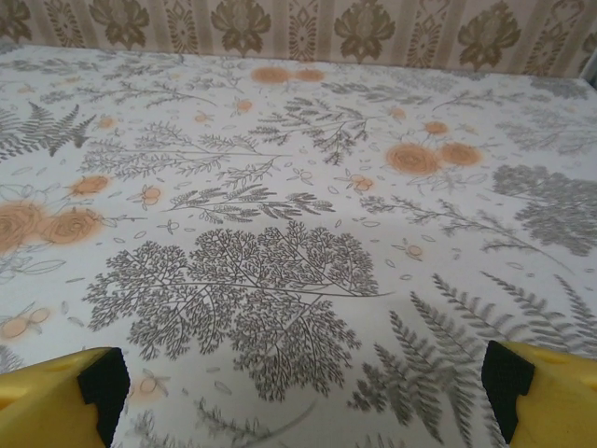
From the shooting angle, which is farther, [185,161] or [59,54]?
[59,54]

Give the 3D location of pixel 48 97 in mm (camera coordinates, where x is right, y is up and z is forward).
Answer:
(-231, 116, 330)

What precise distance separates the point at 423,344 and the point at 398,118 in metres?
0.215

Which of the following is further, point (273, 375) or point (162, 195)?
point (162, 195)

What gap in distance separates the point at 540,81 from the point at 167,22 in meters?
0.425

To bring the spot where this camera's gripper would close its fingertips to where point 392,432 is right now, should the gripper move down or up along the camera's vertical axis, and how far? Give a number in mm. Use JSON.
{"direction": "down", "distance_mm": 52}

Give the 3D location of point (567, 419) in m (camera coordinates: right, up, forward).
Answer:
(0.049, -0.036, 0.066)

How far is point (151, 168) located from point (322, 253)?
14.3 cm

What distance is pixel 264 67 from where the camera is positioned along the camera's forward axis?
0.386m

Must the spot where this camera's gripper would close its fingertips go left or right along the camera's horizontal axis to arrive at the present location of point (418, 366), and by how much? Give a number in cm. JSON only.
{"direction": "right", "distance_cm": 5.4}

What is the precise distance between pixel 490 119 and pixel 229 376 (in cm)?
31.2

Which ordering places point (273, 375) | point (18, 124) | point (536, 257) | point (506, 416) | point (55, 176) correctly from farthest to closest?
point (18, 124) > point (55, 176) > point (536, 257) > point (273, 375) > point (506, 416)

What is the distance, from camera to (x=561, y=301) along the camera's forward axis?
0.651 ft

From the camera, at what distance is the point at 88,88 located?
1.127 feet

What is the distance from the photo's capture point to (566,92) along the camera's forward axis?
0.373 m

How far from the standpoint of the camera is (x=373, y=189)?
258mm

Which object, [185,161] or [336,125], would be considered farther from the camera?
[336,125]

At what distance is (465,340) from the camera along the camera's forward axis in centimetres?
18.1

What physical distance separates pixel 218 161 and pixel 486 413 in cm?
22.4

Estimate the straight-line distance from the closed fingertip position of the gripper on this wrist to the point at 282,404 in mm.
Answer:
78

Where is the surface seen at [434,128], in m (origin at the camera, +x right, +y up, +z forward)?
(0.116, 0.083, 0.316)

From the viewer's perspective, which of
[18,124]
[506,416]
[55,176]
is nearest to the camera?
[506,416]

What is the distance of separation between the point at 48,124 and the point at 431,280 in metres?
0.321

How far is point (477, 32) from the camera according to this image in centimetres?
40.9

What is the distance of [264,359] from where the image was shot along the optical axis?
171 millimetres

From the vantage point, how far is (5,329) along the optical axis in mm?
176

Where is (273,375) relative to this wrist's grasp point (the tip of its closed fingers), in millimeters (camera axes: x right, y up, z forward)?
(-14, -34, 73)
